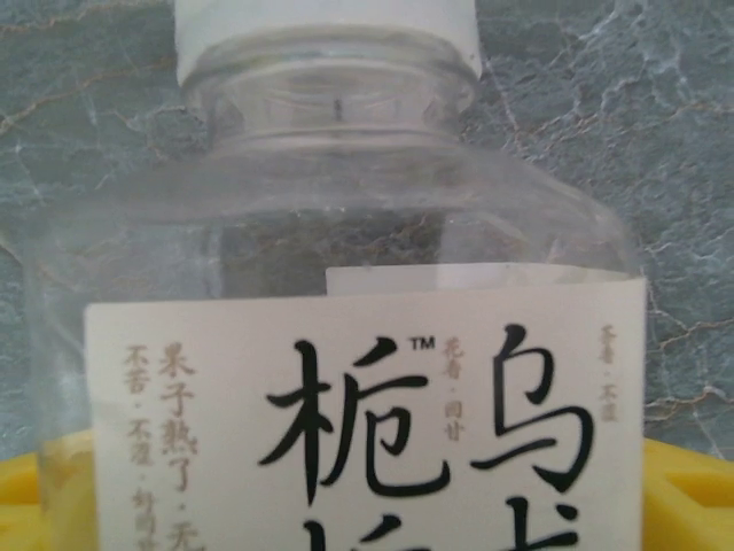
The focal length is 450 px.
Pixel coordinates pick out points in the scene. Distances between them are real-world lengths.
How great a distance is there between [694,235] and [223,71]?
9.2cm

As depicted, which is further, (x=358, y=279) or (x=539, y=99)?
(x=539, y=99)

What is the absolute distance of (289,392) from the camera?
50mm

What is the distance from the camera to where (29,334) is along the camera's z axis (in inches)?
3.61

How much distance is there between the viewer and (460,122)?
0.09 metres

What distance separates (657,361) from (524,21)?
7.3cm

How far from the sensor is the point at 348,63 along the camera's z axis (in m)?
0.06

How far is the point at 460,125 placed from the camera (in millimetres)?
86

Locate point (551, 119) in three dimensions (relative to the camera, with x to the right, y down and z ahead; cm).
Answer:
(3.7, -3.1, 8.7)

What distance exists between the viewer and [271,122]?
0.07 m

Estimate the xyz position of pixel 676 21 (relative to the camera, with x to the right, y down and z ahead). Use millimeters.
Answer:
(60, -49, 85)

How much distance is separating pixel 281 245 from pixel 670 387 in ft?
0.28

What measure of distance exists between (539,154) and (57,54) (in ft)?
0.32

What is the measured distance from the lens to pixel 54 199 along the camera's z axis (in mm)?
90

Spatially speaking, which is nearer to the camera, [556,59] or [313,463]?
[313,463]

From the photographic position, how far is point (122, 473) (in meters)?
0.05
